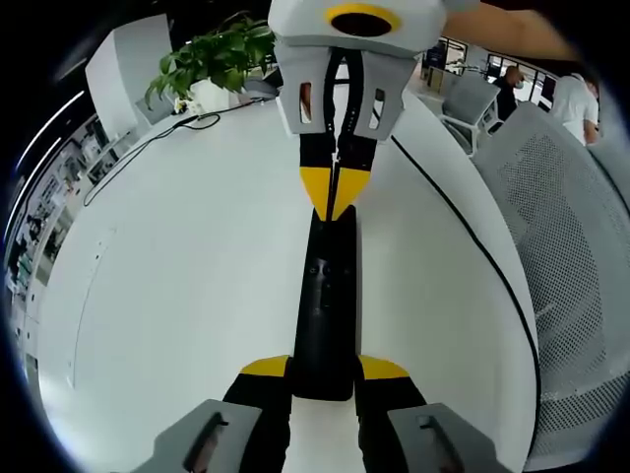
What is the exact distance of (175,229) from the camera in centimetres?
19.7

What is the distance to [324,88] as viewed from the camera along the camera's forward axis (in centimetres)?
9.1

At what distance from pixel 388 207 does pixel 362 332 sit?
0.120 meters

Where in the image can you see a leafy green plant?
[212, 59]

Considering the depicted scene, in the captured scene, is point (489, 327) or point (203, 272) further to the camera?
point (203, 272)

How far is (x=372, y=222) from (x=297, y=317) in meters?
0.106

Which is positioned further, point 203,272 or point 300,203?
point 300,203

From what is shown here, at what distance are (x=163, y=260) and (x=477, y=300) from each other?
0.305 meters

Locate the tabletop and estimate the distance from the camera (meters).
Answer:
[177, 296], 0.152 meters

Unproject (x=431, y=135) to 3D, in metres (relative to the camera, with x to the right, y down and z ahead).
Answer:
(0.182, -0.204, 0.287)

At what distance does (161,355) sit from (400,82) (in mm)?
269

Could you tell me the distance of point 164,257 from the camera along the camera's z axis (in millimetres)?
176

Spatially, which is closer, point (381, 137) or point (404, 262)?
point (381, 137)

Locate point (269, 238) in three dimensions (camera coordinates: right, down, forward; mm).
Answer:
(-51, -13, 180)

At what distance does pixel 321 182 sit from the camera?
130 millimetres

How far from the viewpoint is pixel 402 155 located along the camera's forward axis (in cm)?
24.5

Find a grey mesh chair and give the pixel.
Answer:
(581,256)

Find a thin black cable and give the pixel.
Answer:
(465, 225)

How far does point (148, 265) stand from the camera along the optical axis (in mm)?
172

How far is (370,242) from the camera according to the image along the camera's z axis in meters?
0.172

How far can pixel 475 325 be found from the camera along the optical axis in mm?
126
